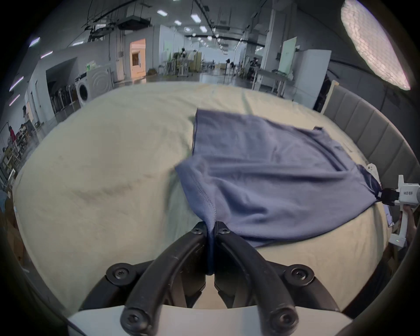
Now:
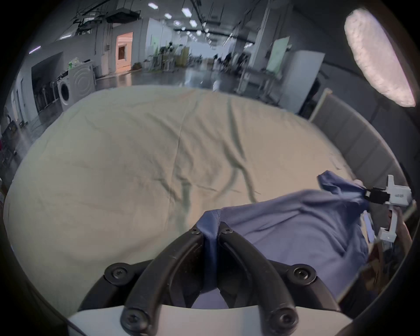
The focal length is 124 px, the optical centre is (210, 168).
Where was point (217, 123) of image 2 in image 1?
[234, 103]
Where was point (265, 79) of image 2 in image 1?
[277, 80]
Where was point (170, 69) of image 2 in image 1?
[184, 74]
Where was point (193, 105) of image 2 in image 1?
[211, 92]
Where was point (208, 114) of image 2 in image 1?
[224, 98]
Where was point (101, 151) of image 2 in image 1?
[129, 116]
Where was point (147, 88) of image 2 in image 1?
[167, 83]
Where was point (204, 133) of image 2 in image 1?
[223, 108]
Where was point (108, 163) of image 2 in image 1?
[135, 122]
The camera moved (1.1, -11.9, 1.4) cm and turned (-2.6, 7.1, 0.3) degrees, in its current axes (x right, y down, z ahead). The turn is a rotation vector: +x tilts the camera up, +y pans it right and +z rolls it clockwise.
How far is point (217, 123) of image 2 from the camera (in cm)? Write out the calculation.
Same point in image 1: (234, 103)
Lens distortion: too large to triangulate
Depth ≈ 44.0 cm
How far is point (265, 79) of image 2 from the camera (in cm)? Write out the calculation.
Same point in image 1: (277, 80)
Lens distortion: too large to triangulate
Depth ≈ 236.3 cm
